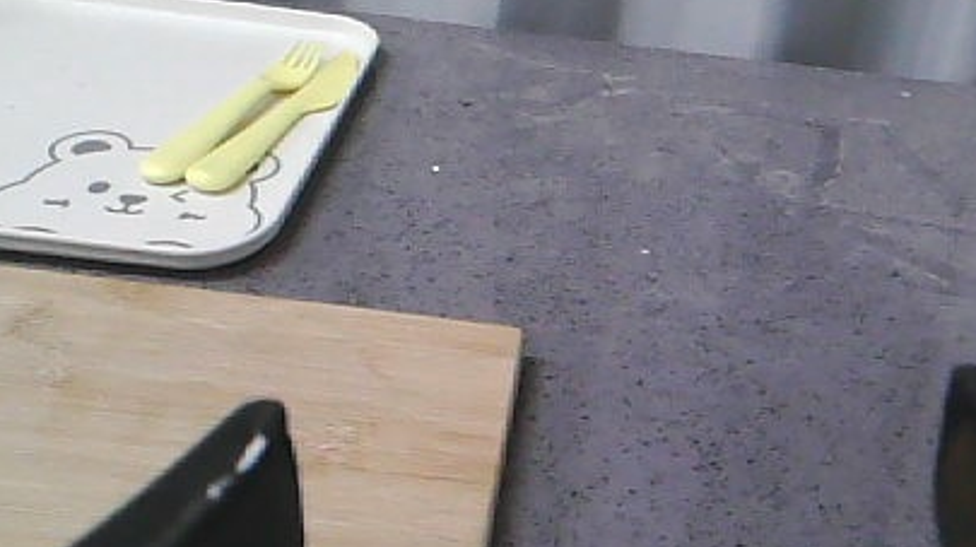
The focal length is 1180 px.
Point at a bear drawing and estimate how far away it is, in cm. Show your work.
Pixel: (90, 189)
Edge pixels: (24, 176), (253, 204)
Size in pixels = √((253 − 24)² + (204 − 176)²) = 231 px
True size ≈ 10.2 cm
Depth = focal length × true size ÷ size in pixels = 1180 × 10.2 ÷ 231 = 52.1 cm
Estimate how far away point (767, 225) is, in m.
0.577
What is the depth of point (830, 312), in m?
0.514
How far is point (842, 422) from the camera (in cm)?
44.9
